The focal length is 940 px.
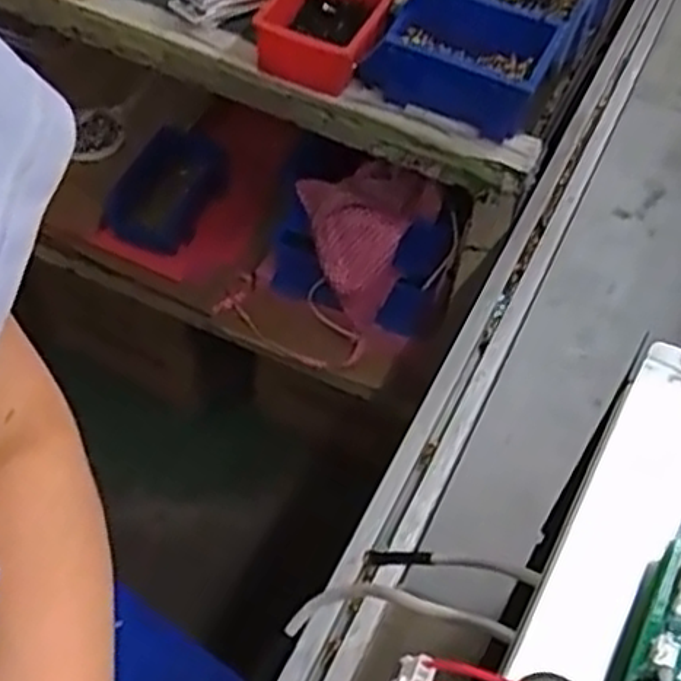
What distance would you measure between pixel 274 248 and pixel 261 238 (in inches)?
3.62

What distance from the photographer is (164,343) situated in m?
1.485

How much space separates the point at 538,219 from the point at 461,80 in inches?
5.57

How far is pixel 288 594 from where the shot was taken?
1.460m

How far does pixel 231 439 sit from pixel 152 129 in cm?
49.8

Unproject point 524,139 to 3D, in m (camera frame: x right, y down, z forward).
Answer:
(0.162, -0.177, 0.827)

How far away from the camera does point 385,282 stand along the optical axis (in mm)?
1049

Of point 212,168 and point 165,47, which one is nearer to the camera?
point 165,47

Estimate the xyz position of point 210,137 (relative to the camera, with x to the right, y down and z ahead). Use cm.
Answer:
(-17.3, -27.1, 125.0)

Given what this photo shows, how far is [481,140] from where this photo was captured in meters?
0.834

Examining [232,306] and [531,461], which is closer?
[531,461]

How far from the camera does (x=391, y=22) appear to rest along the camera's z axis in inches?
36.07

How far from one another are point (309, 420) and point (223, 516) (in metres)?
0.217

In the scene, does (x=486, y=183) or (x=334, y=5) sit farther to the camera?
(x=334, y=5)

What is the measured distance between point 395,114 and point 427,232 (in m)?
0.199

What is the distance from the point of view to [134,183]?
4.094 feet

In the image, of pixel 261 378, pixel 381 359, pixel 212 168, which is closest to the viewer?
pixel 381 359

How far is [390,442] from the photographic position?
137.0 centimetres

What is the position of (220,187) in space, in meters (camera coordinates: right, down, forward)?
(-0.158, -0.202, 1.236)

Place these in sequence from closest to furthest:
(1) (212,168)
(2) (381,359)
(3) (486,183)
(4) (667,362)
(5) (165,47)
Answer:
(4) (667,362)
(3) (486,183)
(5) (165,47)
(2) (381,359)
(1) (212,168)

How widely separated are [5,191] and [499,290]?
0.543 metres

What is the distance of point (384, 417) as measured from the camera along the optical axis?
136.7 centimetres

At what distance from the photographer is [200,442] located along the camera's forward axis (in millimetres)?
1491
